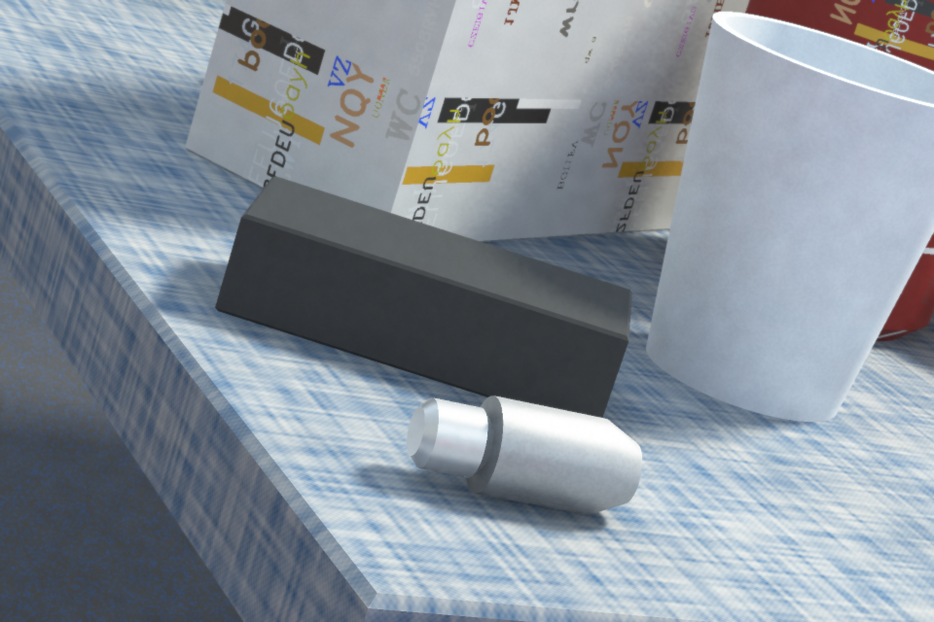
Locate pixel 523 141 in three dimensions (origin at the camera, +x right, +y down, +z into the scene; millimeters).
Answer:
(15, -45, 635)

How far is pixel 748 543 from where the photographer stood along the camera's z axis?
481 mm

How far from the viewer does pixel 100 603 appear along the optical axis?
1807mm

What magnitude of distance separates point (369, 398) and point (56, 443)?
1617 millimetres

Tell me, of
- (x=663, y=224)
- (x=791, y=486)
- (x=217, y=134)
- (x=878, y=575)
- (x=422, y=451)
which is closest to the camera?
(x=422, y=451)

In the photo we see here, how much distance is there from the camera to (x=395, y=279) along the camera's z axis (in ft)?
1.680

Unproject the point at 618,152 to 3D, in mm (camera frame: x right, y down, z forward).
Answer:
(43, -45, 676)

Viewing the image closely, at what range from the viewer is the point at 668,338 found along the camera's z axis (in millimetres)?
576

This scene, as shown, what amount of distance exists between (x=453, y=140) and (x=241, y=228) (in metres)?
0.109

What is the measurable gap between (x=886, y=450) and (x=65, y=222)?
201mm

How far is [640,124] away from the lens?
2.230ft

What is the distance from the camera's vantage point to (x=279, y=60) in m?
0.617

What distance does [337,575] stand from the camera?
0.412 meters

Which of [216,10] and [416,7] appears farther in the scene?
[216,10]

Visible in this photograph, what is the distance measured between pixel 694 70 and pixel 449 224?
109 millimetres

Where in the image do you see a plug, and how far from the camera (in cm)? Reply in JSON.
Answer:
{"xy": [527, 453], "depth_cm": 45.2}

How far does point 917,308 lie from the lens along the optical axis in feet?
2.180

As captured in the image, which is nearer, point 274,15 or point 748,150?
point 748,150
